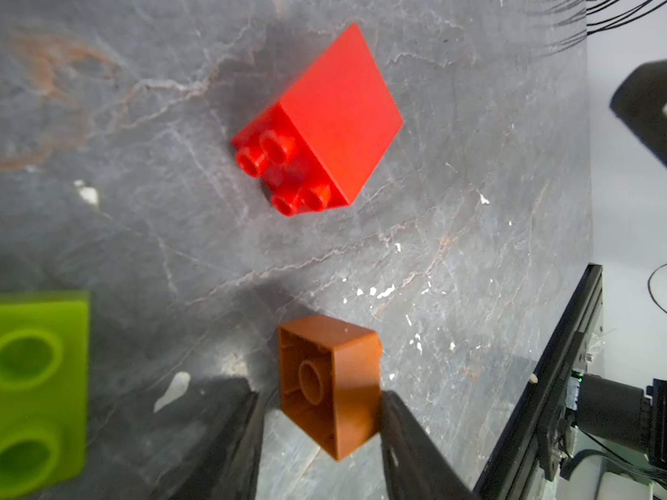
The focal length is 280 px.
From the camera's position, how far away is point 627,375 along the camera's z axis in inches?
22.66

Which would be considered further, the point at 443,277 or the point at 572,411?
the point at 572,411

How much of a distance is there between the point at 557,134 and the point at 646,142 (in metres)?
0.273

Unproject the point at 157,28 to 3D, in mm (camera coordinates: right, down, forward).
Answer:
(-48, -57, 74)

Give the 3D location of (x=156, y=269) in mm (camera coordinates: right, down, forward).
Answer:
(-49, 5, 75)

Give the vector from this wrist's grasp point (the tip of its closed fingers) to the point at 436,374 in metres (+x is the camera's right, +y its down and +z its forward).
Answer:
(0.068, 0.020, 0.080)

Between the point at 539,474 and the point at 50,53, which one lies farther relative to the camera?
the point at 539,474

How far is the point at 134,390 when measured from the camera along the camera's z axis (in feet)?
0.236

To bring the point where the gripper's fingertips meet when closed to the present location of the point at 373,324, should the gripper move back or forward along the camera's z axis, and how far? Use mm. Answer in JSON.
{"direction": "forward", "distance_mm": 41}

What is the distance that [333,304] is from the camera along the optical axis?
11.9 centimetres

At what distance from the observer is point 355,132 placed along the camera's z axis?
0.081 meters

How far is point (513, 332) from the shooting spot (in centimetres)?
26.0

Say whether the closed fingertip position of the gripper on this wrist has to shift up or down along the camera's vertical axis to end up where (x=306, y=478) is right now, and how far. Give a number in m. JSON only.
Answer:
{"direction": "down", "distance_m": 0.034}

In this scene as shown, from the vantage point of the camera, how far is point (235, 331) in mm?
90

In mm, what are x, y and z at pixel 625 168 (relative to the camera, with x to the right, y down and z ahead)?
(480, -126, 491)

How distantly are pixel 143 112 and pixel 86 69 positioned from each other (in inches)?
0.53

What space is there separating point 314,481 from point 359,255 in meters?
0.089

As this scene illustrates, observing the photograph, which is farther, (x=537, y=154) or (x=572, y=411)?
(x=572, y=411)

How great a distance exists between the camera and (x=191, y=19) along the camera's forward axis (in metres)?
0.080

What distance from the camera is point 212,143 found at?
0.278 feet

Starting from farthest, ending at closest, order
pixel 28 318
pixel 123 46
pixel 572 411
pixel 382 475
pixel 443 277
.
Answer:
pixel 572 411 > pixel 443 277 > pixel 382 475 > pixel 123 46 > pixel 28 318

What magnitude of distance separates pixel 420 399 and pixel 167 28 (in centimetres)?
19.0

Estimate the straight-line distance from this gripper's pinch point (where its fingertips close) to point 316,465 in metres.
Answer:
0.037

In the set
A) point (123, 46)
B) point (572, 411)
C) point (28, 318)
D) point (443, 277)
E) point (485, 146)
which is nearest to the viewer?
point (28, 318)

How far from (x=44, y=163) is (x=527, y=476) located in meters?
0.421

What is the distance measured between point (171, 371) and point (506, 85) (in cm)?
29.7

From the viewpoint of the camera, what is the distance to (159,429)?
0.076 m
